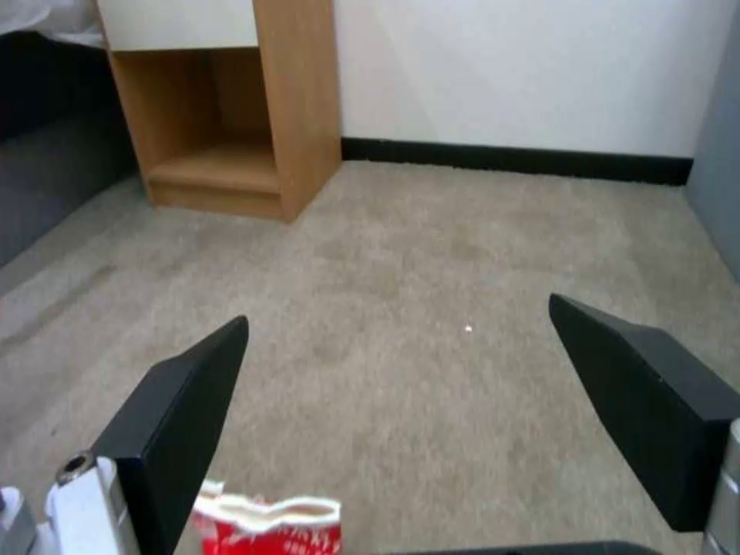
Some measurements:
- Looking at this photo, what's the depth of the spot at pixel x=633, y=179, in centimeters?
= 87.1
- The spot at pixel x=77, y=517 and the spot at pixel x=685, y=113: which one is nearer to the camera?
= spot at pixel x=77, y=517
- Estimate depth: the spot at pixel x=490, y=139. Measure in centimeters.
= 94.3
